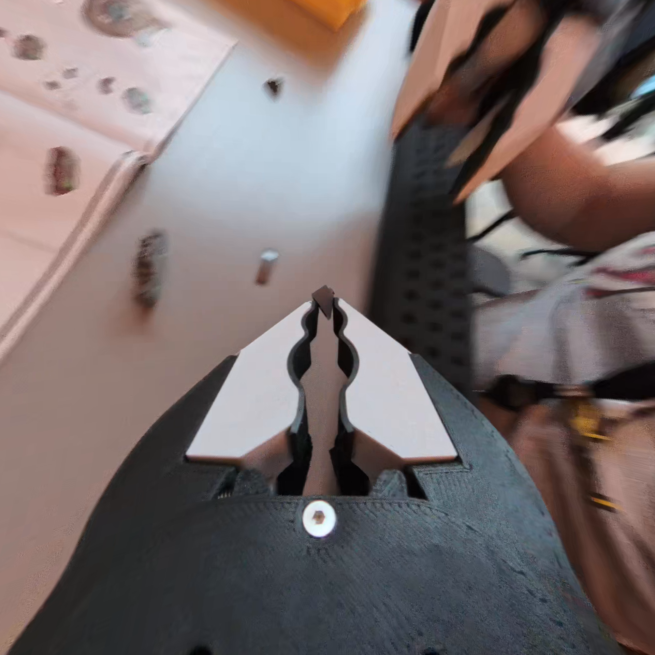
1. Need to know how much deeper point x=647, y=506 is than point x=29, y=299. (Unit: inches)
0.9 in
2. What depth does the camera see point x=119, y=227 at, in inches?
7.2 in
3. what's the gap in depth from point x=99, y=273 to point x=368, y=56
(Unit: inches)
8.2 in
